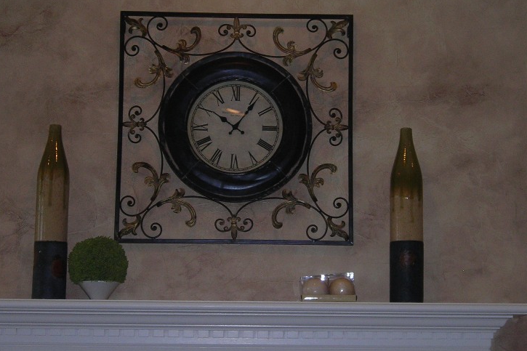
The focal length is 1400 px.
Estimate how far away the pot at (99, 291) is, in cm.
403.4
